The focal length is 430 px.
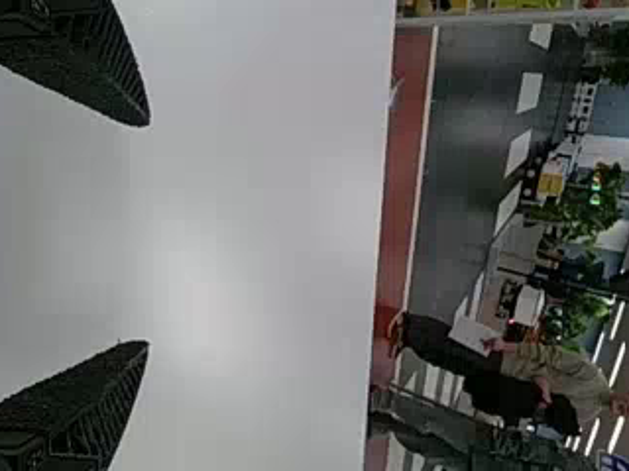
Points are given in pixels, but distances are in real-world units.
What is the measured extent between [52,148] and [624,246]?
363.95 inches

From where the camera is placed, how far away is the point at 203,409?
1.256ft

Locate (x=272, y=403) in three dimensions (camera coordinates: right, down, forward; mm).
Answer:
(-47, 189, 478)

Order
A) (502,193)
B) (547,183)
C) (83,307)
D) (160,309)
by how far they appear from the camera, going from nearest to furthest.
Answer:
(83,307)
(160,309)
(502,193)
(547,183)

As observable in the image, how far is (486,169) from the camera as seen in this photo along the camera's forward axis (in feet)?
15.503

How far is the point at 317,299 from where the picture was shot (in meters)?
0.511

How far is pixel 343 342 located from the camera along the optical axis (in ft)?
1.965

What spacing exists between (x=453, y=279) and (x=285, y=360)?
4.412m

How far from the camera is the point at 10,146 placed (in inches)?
8.38

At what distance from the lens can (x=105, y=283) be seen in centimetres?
27.4

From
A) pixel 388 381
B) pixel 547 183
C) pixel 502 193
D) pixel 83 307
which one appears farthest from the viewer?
pixel 547 183

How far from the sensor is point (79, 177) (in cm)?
24.5

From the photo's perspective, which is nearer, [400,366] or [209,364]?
[209,364]

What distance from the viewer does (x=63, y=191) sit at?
9.42 inches

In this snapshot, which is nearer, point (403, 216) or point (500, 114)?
point (403, 216)

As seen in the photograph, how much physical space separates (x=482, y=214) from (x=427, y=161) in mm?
2188

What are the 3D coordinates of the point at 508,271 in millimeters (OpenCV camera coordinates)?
(3281, 617, 7162)

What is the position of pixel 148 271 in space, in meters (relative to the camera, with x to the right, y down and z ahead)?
(-0.117, 0.026, 0.300)

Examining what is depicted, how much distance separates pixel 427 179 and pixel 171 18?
10.515 ft

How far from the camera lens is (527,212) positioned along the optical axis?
728.5 cm

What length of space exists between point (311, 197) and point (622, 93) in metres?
9.158

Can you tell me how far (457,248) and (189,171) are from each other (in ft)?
14.671

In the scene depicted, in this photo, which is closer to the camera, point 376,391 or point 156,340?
point 156,340
